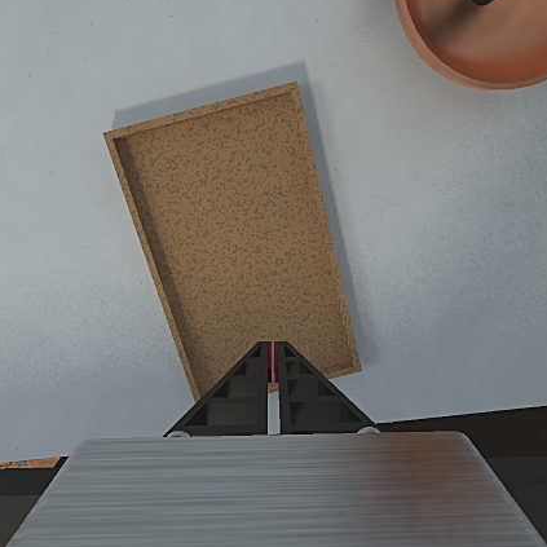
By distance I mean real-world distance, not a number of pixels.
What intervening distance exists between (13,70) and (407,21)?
22.8cm

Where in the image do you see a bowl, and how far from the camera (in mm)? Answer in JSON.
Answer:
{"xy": [530, 10], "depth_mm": 190}

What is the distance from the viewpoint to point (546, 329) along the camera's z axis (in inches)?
10.02

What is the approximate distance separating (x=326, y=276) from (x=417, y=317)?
2.90 inches

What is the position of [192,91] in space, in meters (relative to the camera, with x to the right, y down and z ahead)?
(-0.050, -0.113, 0.205)

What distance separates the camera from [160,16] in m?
0.193

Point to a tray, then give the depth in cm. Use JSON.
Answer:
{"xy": [237, 233], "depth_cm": 22.9}

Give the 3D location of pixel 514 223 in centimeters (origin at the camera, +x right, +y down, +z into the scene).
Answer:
(16.3, -3.5, 23.1)

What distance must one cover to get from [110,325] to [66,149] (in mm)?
121

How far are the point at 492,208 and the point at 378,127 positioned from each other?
0.095 meters

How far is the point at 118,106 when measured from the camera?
0.681 feet

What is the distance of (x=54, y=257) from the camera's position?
0.235 meters

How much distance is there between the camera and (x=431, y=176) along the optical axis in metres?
0.222

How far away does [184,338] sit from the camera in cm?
25.0

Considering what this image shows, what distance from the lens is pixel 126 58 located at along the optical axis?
0.200 m

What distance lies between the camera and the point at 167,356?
0.257 meters
